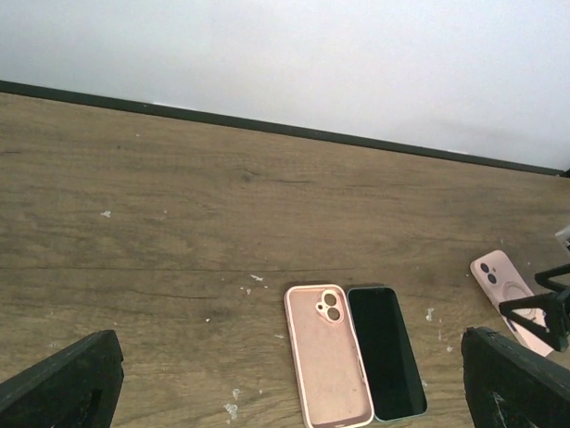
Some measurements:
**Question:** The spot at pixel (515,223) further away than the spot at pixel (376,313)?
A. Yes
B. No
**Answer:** A.

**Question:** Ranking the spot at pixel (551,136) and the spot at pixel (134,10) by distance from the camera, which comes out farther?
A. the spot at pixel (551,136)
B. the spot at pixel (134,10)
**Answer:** A.

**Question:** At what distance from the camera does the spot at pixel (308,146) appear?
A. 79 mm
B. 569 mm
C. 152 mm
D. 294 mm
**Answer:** B.

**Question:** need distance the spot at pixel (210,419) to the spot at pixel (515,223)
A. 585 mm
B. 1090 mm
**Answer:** A.

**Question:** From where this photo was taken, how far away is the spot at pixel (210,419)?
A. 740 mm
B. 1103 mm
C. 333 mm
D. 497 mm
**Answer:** C.

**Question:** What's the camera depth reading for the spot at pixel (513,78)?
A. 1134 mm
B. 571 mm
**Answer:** B.

